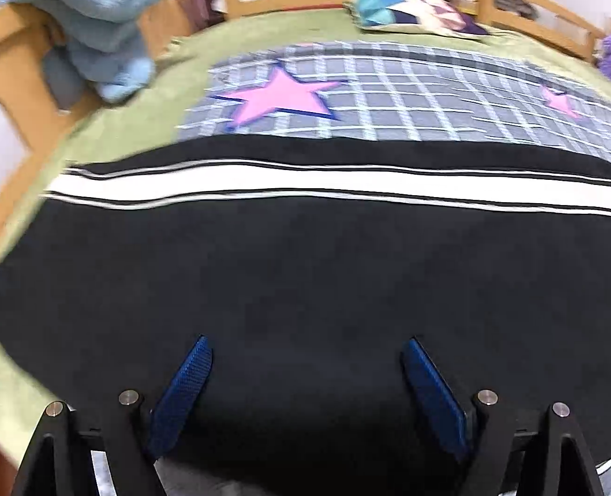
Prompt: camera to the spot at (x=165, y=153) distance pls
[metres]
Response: about 0.224 metres

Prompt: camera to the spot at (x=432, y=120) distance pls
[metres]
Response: about 0.264 metres

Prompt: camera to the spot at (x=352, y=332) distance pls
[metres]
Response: about 0.126 metres

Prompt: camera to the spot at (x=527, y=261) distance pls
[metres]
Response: about 0.139 metres

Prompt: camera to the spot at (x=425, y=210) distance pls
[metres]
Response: about 0.169 metres

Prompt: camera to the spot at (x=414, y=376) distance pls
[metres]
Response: about 0.098 metres

